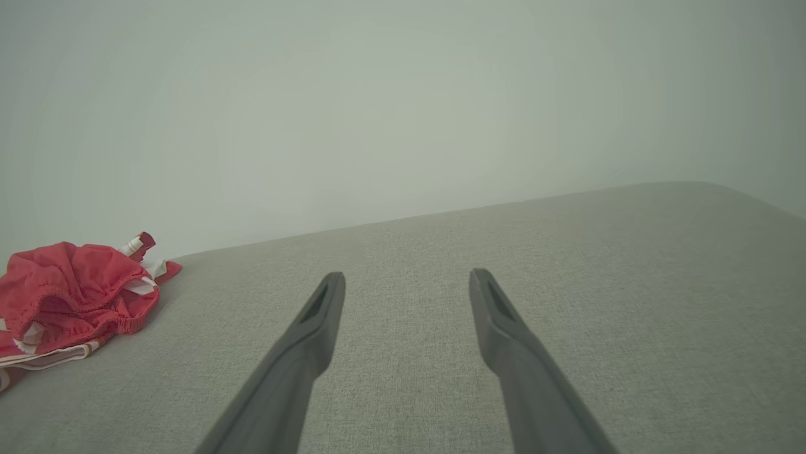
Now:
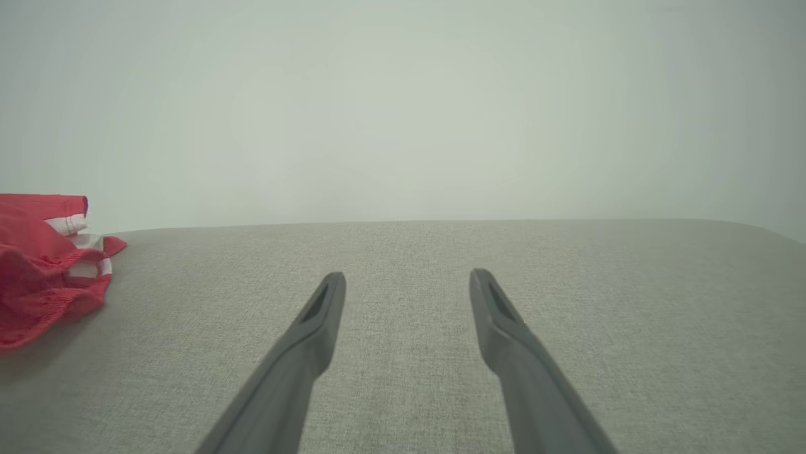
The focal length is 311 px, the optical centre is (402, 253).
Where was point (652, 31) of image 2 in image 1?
[589, 32]
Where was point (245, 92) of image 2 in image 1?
[257, 128]
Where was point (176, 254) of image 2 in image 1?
[227, 267]
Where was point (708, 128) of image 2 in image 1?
[650, 105]
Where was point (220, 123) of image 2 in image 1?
[239, 157]
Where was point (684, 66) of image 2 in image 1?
[621, 56]
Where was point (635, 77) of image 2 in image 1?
[580, 72]
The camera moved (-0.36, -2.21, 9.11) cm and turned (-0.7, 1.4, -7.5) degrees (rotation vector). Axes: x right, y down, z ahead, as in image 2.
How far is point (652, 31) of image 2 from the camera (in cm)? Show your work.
In image 1: (589, 32)
Lens distortion: too large to triangulate
Estimated depth ≈ 39.9 cm
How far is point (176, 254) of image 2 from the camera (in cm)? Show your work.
In image 1: (227, 267)
Lens distortion: small
With the camera's turn undone = (227, 267) rotated by (0.7, -1.4, 7.5) degrees = (217, 240)
Shift in x = 217 - 176 = 41 px
Pixels from centre = 217 - 402 = -185 px
Depth = (focal length * move right - pixels from centre * move ahead) / shift = (311 * (-0.36) - (-185) * 9.11) / 41 = (-111.96 - (-1685.35)) / 41 = 1573.39 / 41 = 38.4 cm
